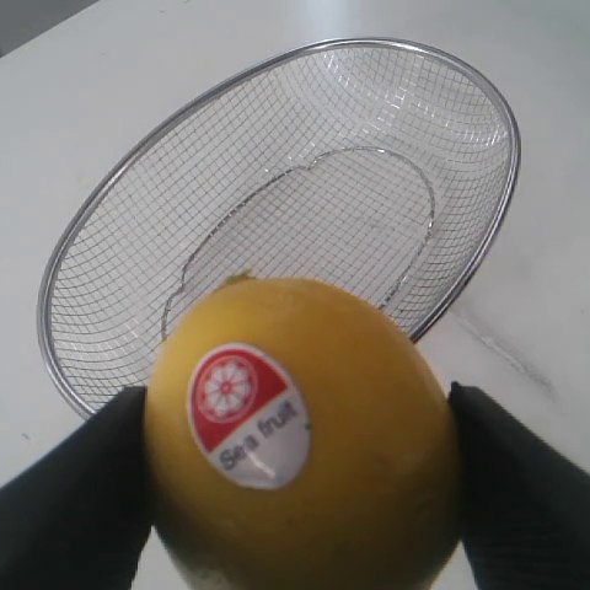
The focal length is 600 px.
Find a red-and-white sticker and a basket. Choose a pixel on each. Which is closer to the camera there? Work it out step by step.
Red-and-white sticker: pixel (248, 412), depth ≈ 9.2 cm
Basket: pixel (513, 161), depth ≈ 33.3 cm
Depths: 9.2 < 33.3
Closer: red-and-white sticker
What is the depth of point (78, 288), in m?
0.409
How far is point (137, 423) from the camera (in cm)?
10.4
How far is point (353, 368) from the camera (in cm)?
9.7
